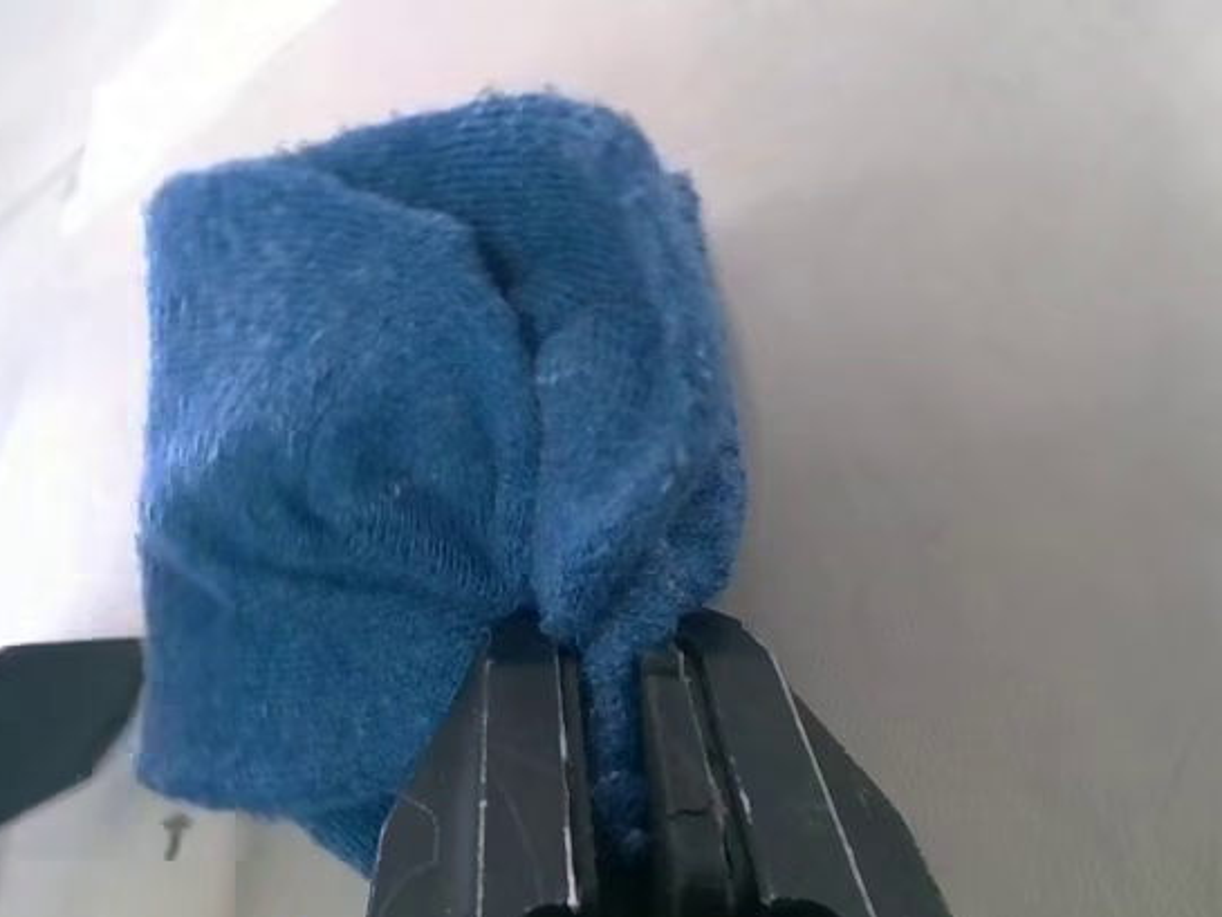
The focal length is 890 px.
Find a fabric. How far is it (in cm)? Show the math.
Pixel: (440, 393)
Edges: (145, 478), (743, 485)
Apparent span = sqrt((743 - 145)^2 + (485 - 478)^2) = 598 px
True span: about 6.5 cm
Distance from the camera = focal length * true span / apparent span = 890 * 6.5 / 598 = 9.7 cm
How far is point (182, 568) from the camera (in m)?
0.102
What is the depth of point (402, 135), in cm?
9.5
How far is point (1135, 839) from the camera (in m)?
0.073
